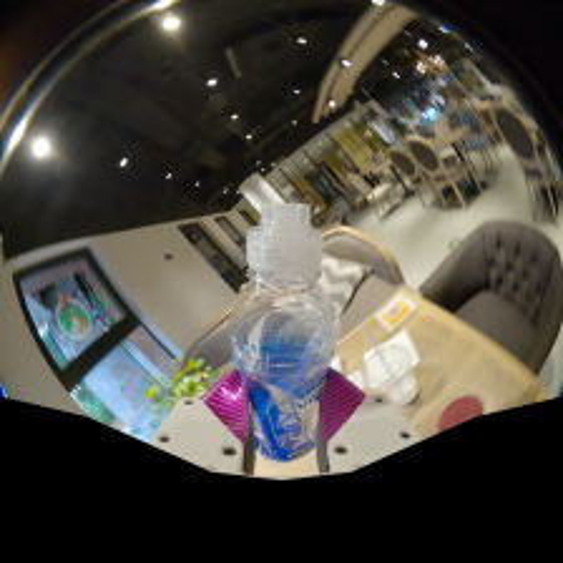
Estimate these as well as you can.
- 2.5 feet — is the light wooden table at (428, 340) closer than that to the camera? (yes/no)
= Yes
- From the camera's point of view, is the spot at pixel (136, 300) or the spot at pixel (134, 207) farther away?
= spot at pixel (134, 207)
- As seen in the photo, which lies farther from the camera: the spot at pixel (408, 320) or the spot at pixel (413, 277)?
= spot at pixel (413, 277)
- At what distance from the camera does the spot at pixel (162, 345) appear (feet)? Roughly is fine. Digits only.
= 6
